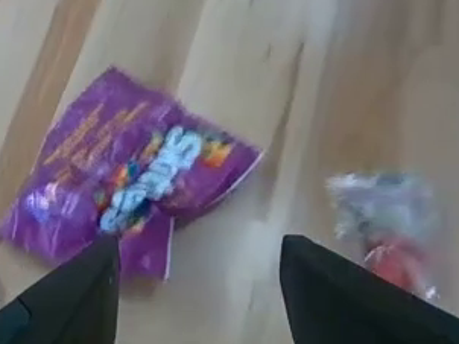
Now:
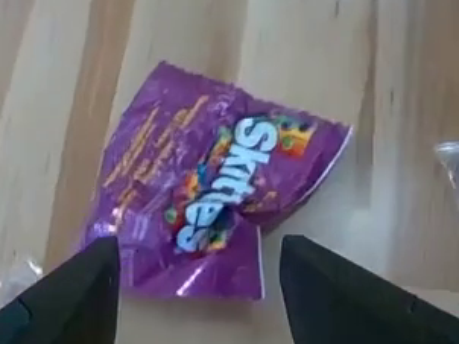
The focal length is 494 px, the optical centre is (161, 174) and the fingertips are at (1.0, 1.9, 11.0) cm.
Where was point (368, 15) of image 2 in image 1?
[292, 62]
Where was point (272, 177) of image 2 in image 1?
[191, 181]
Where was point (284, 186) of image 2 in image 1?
[199, 190]
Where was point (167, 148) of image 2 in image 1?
[105, 141]
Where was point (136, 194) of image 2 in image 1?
[70, 175]
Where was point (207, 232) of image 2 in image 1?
[127, 216]
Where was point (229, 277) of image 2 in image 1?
[140, 258]
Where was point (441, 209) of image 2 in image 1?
[321, 229]
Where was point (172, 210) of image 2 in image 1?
[100, 194]
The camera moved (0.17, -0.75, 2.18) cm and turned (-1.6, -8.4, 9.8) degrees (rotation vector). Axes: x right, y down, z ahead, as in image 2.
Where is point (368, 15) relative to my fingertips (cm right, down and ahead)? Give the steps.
Same point in image 1: (292, 62)
Lens distortion: small
Corrected for the turn = (292, 62) rotated by (1.6, 8.4, -9.8) degrees = (350, 13)
Disparity in x = 350 - 368 = -18 px
Pixels from centre = 350 - 161 = 189 px
Depth = (focal length * move right - pixels from centre * move ahead) / disparity = (494 * 0.17 - 189 * 2.18) / (-18) = (83.98 - 412.02) / (-18) = -328.04 / (-18) = 18.2 cm
Right of the camera = (x - centre x) * depth / focal length = (368 - 161) * 18.2 / 494 = 7.6 cm
Down from the camera = (y - centre y) * depth / focal length = (15 - 174) * 18.2 / 494 = -5.9 cm
Offset = (right, down, depth) - fingertips = (7.6, -5.9, 18.2) - (1.0, 1.9, 11.0) = (6.6, -7.8, 7.2) cm
Would closing now pinch that exact spot? no
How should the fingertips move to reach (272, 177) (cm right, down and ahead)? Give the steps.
Same point in image 1: (191, 181)
Lens distortion: small
Corrected for the turn = (191, 181) rotated by (1.6, 8.4, -9.8) degrees = (264, 156)
Disparity in y = 156 - 177 = -21 px
Pixels from centre = 156 - 174 = -18 px
Depth = (focal length * move down - pixels from centre * move ahead) / disparity = (494 * (-0.75) - (-18) * 2.18) / (-21) = (-370.5 - (-39.24)) / (-21) = -331.26 / (-21) = 15.8 cm
Right of the camera = (x - centre x) * depth / focal length = (272 - 161) * 15.8 / 494 = 3.6 cm
Down from the camera = (y - centre y) * depth / focal length = (177 - 174) * 15.8 / 494 = 0.1 cm
Offset = (right, down, depth) - fingertips = (3.6, 0.1, 15.8) - (1.0, 1.9, 11.0) = (2.6, -1.8, 4.8) cm
Would closing now pinch that exact spot? no
